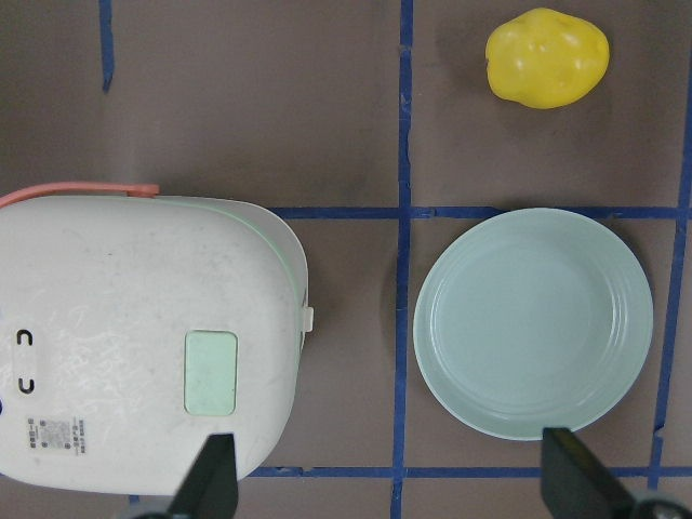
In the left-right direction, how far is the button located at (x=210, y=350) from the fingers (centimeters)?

8.2 cm left.

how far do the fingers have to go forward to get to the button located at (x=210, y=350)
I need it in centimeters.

9.5 cm.

